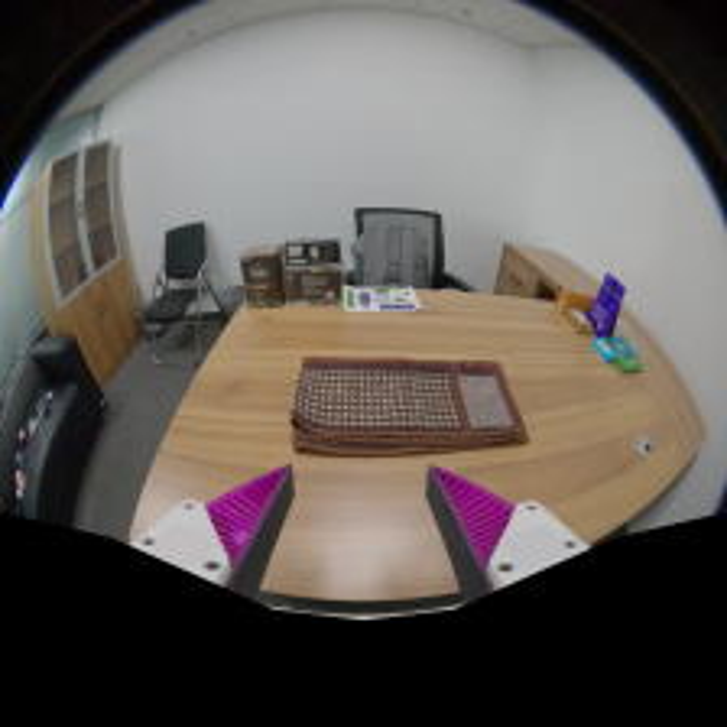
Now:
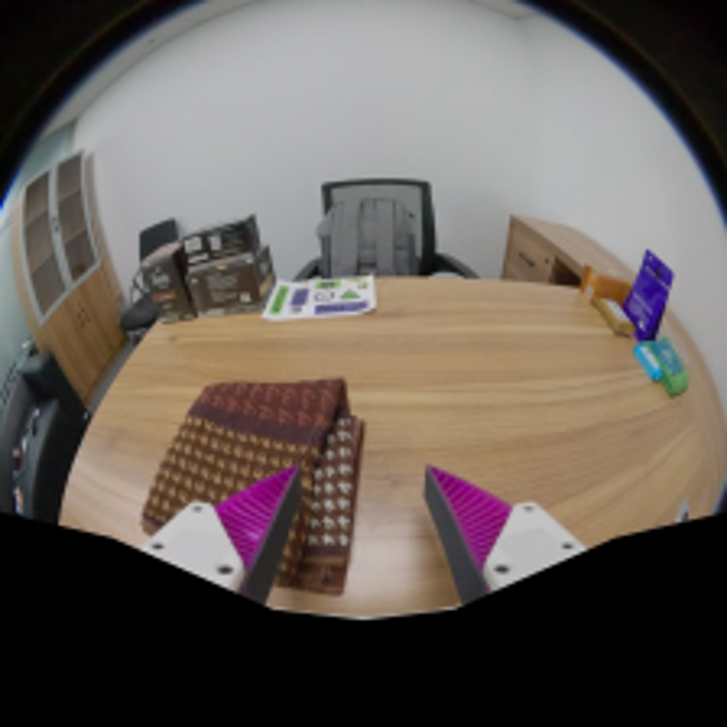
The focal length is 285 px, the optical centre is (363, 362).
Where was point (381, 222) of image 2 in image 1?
[404, 246]
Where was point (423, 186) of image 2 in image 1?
[436, 217]
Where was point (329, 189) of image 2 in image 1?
[360, 214]
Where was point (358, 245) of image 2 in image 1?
[387, 262]
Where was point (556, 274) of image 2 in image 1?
[538, 291]
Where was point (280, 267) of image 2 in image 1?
hidden
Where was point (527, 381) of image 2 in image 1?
[515, 352]
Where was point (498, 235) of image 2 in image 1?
[491, 257]
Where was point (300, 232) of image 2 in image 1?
hidden
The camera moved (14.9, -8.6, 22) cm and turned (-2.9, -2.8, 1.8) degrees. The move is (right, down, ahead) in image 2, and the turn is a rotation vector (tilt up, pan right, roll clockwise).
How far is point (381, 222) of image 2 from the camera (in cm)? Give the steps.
Same point in image 1: (404, 246)
Lens distortion: too large to triangulate
Depth by eye ≈ 83.9 cm
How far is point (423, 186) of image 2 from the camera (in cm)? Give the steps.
Same point in image 1: (436, 217)
Lens distortion: too large to triangulate
Depth by eye ≈ 91.1 cm
